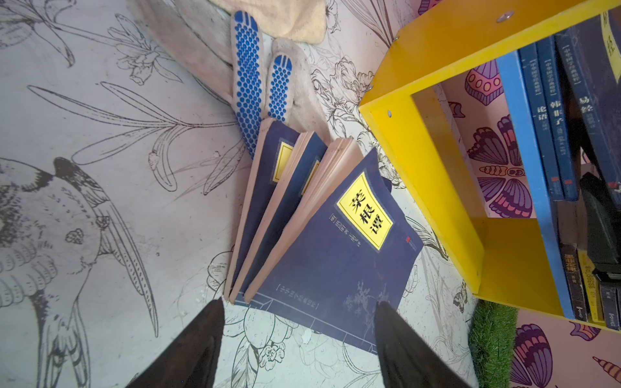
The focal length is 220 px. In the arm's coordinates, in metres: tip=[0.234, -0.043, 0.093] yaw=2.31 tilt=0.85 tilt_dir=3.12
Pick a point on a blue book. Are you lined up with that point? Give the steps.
Blue book: at (529, 59)
Going straight down, the gripper lands at: (228, 277)
Gap right in the picture ≈ 0.185 m
Gap up in the picture ≈ 0.154 m
Picture right, in the arm's axes = (cos(yaw), sin(yaw)) = (cos(2.31), sin(2.31)) = (-0.674, 0.739)
Picture up, in the arm's axes = (-sin(yaw), cos(yaw)) = (-0.739, -0.674)
Move = gap right × picture right + gap up × picture up = 0.185 × (-0.674, 0.739) + 0.154 × (-0.739, -0.674) = (-0.238, 0.033) m
Target = tip + move = (0.234, -0.043) + (-0.238, 0.033) = (-0.004, -0.010) m
Distance to move = √((-0.238)² + 0.033²) = 0.240 m
Lined up (within 0.02 m)? 0.240 ≥ 0.02, so no
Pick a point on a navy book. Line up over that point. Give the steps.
Navy book: at (343, 268)
Going straight down, the gripper lands at: (228, 277)
Gap right in the picture ≈ 0.092 m
Gap up in the picture ≈ -0.003 m
Picture right, in the arm's axes = (cos(yaw), sin(yaw)) = (cos(2.31), sin(2.31)) = (-0.674, 0.739)
Picture up, in the arm's axes = (-sin(yaw), cos(yaw)) = (-0.739, -0.674)
Move = gap right × picture right + gap up × picture up = 0.092 × (-0.674, 0.739) + (-0.003) × (-0.739, -0.674) = (-0.060, 0.070) m
Target = tip + move = (0.234, -0.043) + (-0.060, 0.070) = (0.174, 0.027) m
Distance to move = √((-0.060)² + 0.070²) = 0.092 m
Lined up before moving (within 0.02 m)? 0.092 ≥ 0.02, so no
